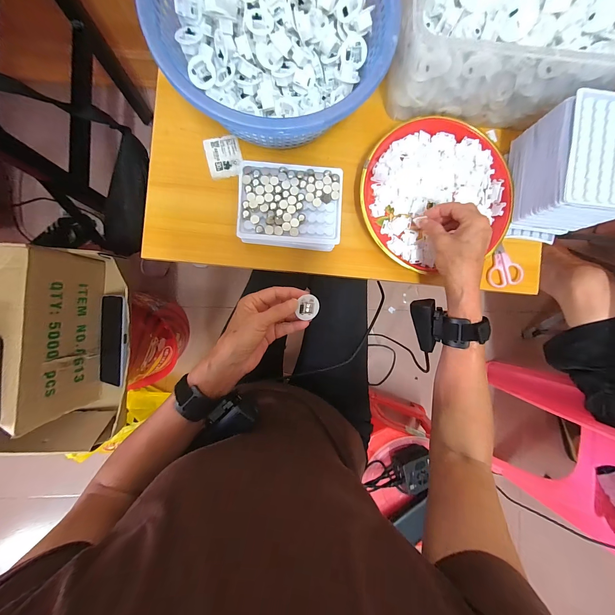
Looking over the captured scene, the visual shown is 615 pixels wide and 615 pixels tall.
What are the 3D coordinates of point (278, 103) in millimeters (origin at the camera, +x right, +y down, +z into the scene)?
(-38, -264, 355)

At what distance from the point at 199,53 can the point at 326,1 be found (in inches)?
6.57

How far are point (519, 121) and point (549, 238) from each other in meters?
0.18

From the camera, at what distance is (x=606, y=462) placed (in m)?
0.59

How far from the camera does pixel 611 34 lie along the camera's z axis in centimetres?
29.1

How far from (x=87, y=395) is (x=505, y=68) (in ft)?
2.49

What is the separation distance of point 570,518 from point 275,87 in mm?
1150

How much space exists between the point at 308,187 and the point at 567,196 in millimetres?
303

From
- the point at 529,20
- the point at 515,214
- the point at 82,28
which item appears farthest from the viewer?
the point at 82,28

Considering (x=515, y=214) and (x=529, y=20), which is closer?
(x=529, y=20)

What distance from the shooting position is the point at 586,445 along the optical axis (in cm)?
63.2

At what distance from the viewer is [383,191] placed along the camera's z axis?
399mm

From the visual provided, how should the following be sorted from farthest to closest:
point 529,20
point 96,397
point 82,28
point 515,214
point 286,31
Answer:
1. point 82,28
2. point 96,397
3. point 515,214
4. point 286,31
5. point 529,20

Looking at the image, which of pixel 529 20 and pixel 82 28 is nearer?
pixel 529 20

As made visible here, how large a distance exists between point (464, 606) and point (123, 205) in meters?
0.83

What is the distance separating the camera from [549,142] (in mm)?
340

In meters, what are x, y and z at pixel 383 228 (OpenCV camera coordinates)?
(0.112, -0.116, 0.403)

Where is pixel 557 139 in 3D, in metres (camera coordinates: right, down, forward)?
(0.301, -0.203, 0.331)

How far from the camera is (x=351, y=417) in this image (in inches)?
18.74

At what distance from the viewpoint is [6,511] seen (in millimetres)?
1192

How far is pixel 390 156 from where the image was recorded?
394 millimetres

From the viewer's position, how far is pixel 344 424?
43.5cm

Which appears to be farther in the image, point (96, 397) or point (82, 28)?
point (82, 28)
